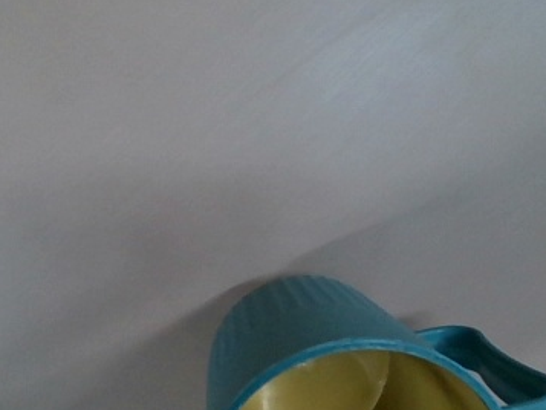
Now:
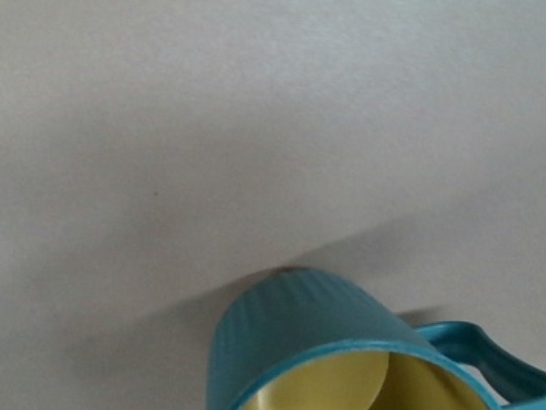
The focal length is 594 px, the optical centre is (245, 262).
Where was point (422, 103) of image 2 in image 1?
out of view
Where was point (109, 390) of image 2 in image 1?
out of view
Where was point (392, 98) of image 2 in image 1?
out of view
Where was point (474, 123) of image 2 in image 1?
out of view
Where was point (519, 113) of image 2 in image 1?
out of view
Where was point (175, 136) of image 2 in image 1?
out of view
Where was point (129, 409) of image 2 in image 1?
out of view
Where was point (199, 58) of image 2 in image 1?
out of view
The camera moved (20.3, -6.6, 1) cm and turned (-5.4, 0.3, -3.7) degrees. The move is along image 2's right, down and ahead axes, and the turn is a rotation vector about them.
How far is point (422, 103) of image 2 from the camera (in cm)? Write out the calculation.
Match in image 1: out of view, so can't triangulate
Depth by eye ≈ 21.9 cm
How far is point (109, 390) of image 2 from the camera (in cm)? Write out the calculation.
Match in image 1: out of view, so can't triangulate
Depth by eye ≈ 25.0 cm
